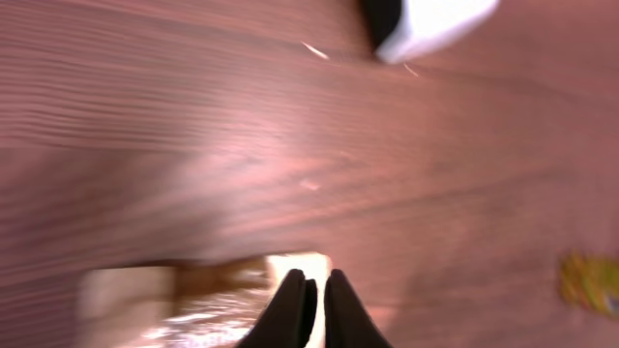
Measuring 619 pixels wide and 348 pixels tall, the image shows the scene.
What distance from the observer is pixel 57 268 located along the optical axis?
0.609 feet

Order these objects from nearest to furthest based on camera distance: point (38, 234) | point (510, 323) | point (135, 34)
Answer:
point (38, 234) → point (135, 34) → point (510, 323)

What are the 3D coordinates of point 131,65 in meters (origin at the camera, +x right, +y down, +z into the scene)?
(-0.117, -0.072, 0.202)

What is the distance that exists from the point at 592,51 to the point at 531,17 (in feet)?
0.39

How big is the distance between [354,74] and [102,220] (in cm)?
21.4

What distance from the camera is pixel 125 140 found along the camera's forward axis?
20.0 centimetres

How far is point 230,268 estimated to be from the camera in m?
0.22

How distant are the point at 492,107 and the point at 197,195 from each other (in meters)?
0.30

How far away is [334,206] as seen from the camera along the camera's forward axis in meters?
0.26

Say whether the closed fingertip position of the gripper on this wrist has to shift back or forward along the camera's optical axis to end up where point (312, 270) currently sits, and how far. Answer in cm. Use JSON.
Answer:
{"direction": "forward", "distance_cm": 13.9}

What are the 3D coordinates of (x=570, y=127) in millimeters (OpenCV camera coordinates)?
(314, -58, 377)

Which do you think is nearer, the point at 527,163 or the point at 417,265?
the point at 417,265

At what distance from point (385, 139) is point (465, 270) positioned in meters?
0.16

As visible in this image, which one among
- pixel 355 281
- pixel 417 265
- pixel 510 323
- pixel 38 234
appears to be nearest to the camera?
pixel 38 234

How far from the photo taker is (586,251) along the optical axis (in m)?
0.39

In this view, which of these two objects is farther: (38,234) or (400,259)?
(400,259)

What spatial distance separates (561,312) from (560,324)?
0.53 inches

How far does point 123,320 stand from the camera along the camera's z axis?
18.3 centimetres

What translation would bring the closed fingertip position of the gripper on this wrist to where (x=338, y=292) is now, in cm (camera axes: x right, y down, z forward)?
(0.8, -0.6, -2.0)

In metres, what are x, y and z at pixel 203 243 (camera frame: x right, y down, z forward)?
(-0.074, 0.047, 0.217)

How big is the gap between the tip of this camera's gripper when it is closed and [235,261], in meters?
0.14

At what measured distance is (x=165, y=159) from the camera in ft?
0.69

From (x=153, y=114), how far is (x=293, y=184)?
108 mm

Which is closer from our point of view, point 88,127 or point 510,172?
point 88,127

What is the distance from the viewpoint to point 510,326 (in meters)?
0.33

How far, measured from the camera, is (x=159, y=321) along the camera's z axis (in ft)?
0.61

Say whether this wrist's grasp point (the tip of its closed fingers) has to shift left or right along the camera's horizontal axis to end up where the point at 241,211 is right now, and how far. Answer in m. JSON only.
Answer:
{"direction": "left", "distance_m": 0.049}
